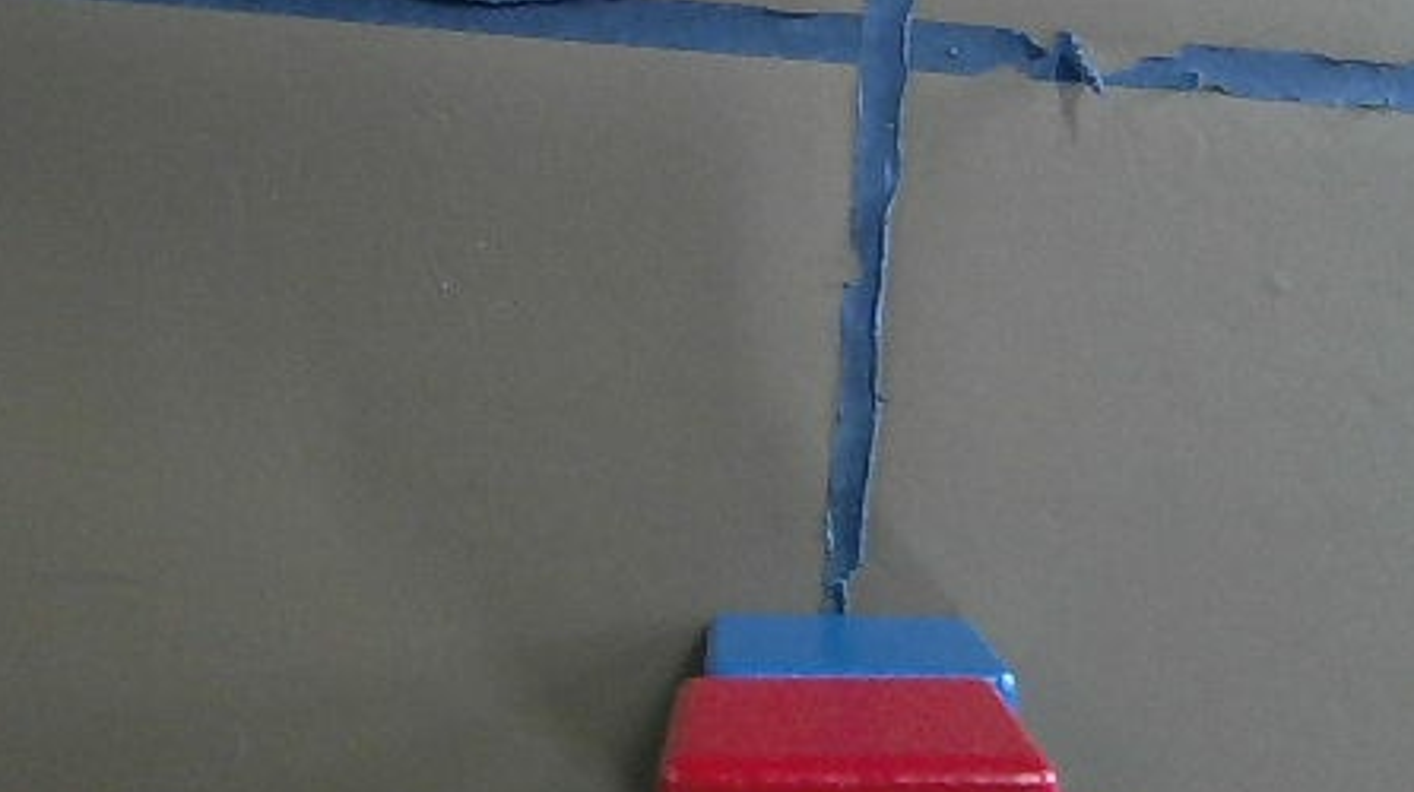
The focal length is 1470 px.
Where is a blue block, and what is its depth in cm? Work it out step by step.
Pixel: (746, 641)
Edges: (708, 634), (1008, 666)
Size in the image = √((1008 - 708)² + (666 - 634)²) = 302 px
True size ≈ 5.4 cm
Distance = focal length × true size / size in the image = 1470 × 5.4 / 302 = 26.3 cm
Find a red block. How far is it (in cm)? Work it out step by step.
Pixel: (752, 742)
Edges: (666, 749), (1030, 743)
Size in the image = √((1030 - 666)² + (749 - 743)²) = 364 px
True size ≈ 5.0 cm
Distance = focal length × true size / size in the image = 1470 × 5.0 / 364 = 20.2 cm
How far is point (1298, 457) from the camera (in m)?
0.288
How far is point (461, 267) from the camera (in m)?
0.281
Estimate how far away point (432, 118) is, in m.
0.282
